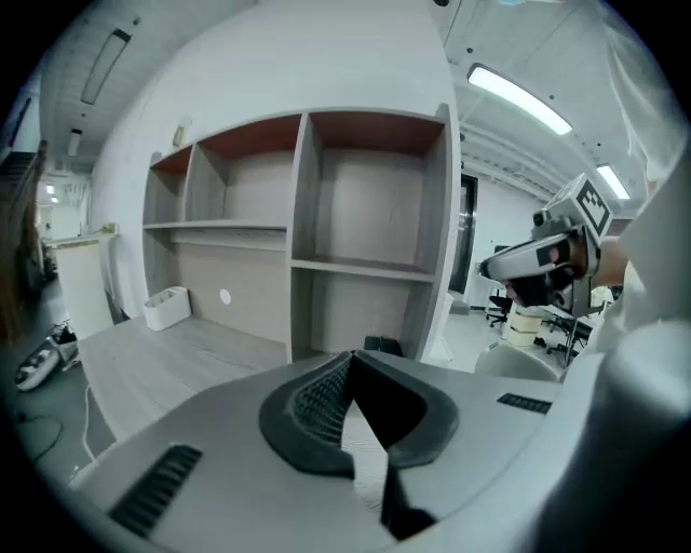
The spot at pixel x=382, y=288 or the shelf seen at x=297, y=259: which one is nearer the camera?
The shelf seen at x=297, y=259.
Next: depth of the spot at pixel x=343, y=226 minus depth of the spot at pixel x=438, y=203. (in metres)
0.128 m.
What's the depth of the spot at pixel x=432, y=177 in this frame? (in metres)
0.285 m.
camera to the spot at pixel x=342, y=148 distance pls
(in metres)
0.336 m.
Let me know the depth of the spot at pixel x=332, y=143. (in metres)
0.316 m.
